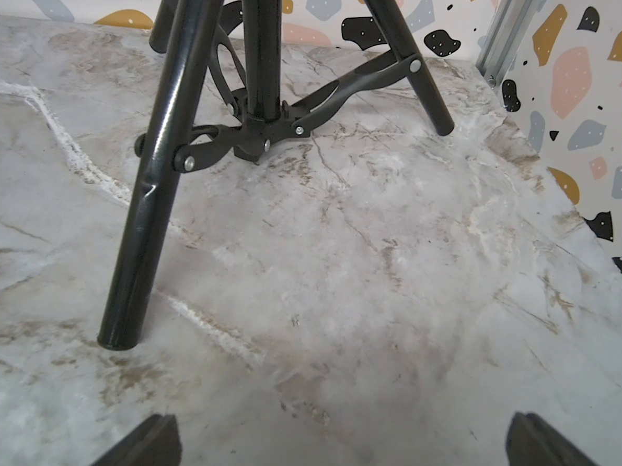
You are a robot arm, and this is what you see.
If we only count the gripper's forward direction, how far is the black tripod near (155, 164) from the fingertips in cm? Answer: Approximately 7.7cm
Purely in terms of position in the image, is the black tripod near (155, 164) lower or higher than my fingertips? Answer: Higher
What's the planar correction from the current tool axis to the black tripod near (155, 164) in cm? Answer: Left by 7.9cm, up by 4.7cm
